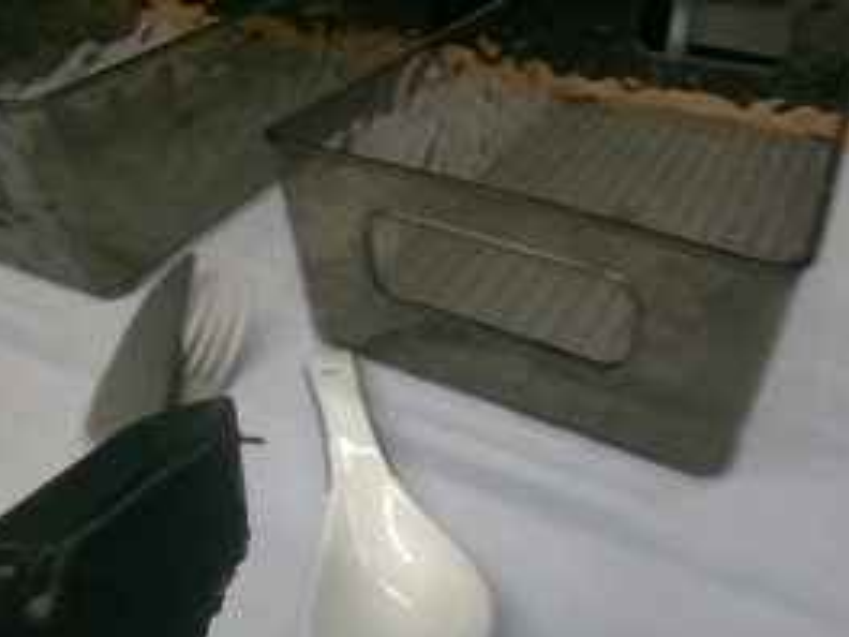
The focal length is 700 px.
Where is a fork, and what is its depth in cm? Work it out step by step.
Location: (217, 316)
Edge pixels: (183, 331), (239, 347)
Apparent size = sqrt((239 - 183)**2 + (347 - 331)**2) = 58 px
Physical size ~ 2.2 cm
Depth = focal length * physical size / apparent size = 700 * 2.2 / 58 = 26.6 cm
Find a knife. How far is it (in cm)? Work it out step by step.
Location: (136, 384)
Edge pixels: (124, 338), (179, 366)
Apparent size = sqrt((179 - 124)**2 + (366 - 338)**2) = 62 px
Physical size ~ 1.9 cm
Depth = focal length * physical size / apparent size = 700 * 1.9 / 62 = 21.5 cm
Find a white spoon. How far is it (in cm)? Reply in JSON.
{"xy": [397, 612], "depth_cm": 16.6}
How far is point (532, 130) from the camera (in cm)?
37.6
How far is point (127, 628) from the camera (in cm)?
6.3
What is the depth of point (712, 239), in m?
0.301
